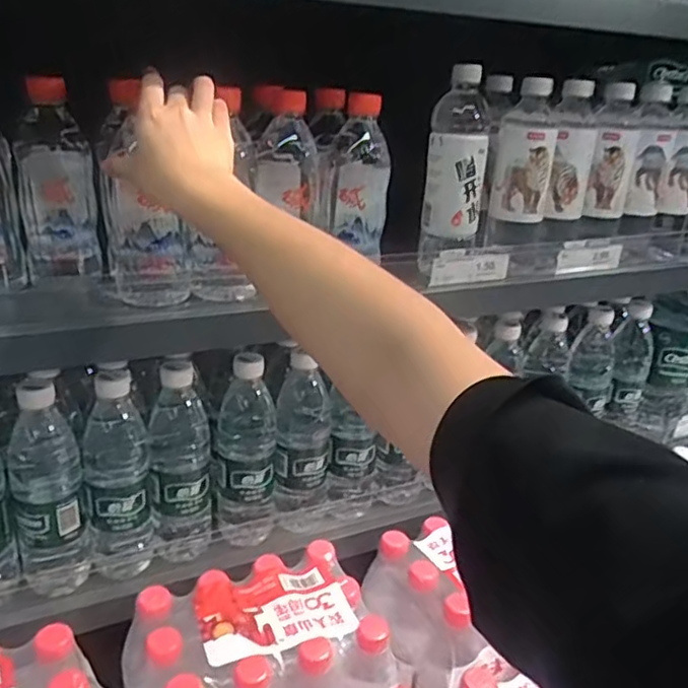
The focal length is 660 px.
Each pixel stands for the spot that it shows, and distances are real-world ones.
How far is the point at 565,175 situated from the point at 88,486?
0.616m

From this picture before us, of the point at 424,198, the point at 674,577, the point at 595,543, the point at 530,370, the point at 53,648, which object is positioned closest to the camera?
the point at 674,577

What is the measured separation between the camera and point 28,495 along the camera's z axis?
63.5 cm

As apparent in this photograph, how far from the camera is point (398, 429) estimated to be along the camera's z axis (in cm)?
32.5

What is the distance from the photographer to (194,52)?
0.653 metres

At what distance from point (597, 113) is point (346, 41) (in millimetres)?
301

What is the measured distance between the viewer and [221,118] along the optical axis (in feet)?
1.751

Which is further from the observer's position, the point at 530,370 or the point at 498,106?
the point at 530,370

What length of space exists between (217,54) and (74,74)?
5.59 inches

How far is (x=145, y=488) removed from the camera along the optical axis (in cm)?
69.0

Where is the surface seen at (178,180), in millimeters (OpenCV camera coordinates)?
(-117, -115, 462)

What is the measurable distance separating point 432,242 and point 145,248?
0.307 m

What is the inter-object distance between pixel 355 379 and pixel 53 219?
1.610 ft

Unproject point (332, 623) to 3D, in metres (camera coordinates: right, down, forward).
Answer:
(-0.011, 0.274, 0.645)

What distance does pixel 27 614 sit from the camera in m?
0.667

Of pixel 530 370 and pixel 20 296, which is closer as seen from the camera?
pixel 20 296

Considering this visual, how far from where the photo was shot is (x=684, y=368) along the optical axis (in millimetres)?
1031

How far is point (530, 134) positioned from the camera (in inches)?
27.64

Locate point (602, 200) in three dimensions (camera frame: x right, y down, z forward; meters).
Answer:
(0.309, -0.172, 0.787)

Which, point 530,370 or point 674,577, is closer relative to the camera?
point 674,577

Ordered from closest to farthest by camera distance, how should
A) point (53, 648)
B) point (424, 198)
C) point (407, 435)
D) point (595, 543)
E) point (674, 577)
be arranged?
point (674, 577)
point (595, 543)
point (407, 435)
point (53, 648)
point (424, 198)

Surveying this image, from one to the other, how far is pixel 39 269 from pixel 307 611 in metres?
0.431

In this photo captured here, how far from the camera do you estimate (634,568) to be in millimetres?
209
